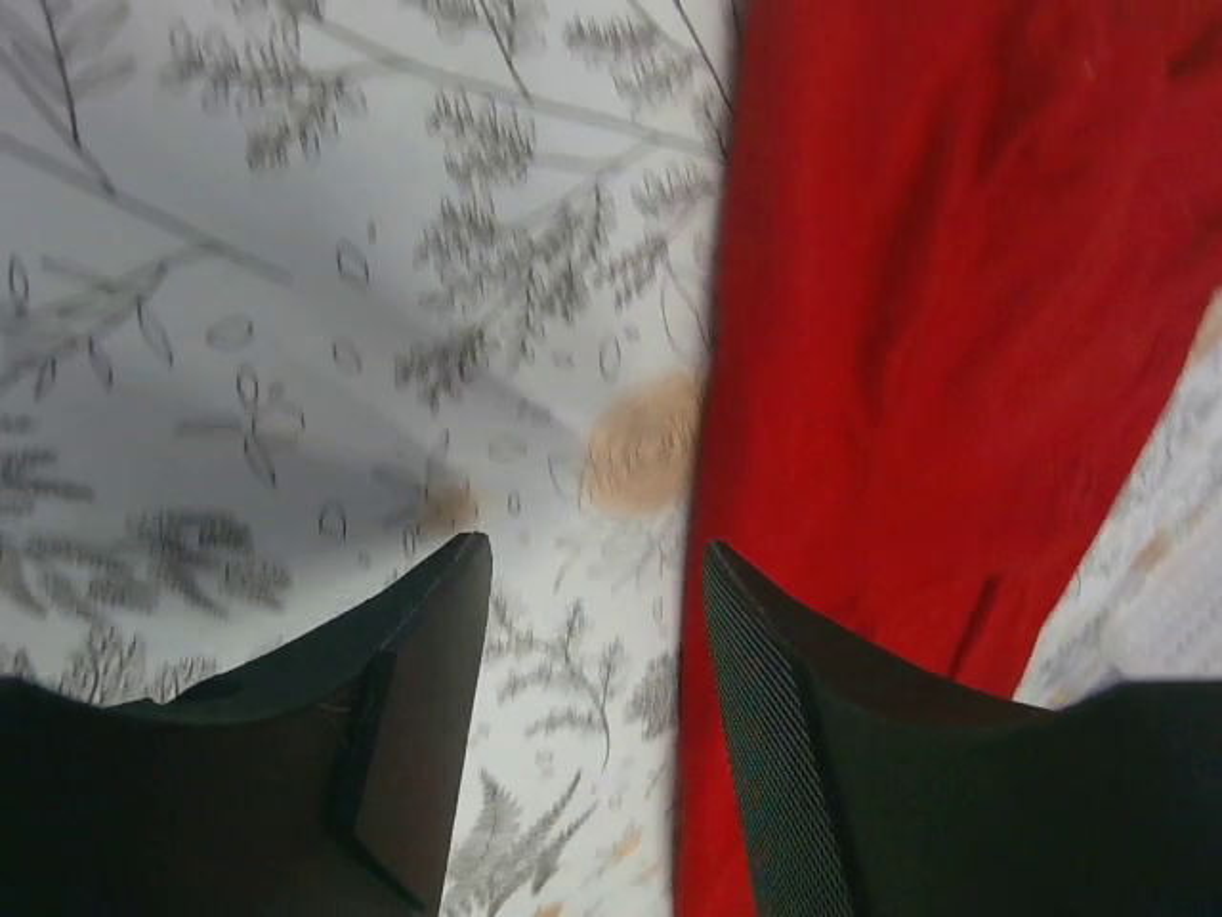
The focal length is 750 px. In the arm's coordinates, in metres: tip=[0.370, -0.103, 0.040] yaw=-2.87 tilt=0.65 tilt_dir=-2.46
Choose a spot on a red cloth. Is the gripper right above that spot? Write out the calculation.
Red cloth: at (974, 218)
Going straight down, the gripper lands at: (531, 498)
Error right in the picture: about 0.127 m
Error up in the picture: about 0.042 m
Picture right, in the arm's axes = (cos(yaw), sin(yaw)) = (cos(-2.87), sin(-2.87)) = (-0.963, -0.268)
Picture up, in the arm's axes = (-sin(yaw), cos(yaw)) = (0.268, -0.963)
Move = error right * picture right + error up * picture up = 0.127 * (-0.963, -0.268) + 0.042 * (0.268, -0.963) = (-0.111, -0.074) m
New position = tip + move = (0.370, -0.103) + (-0.111, -0.074) = (0.259, -0.177) m
Length of the move = sqrt((-0.111)^2 + (-0.074)^2) = 0.133 m
Lined up (within 0.02 m)? 0.133 >= 0.02, so no
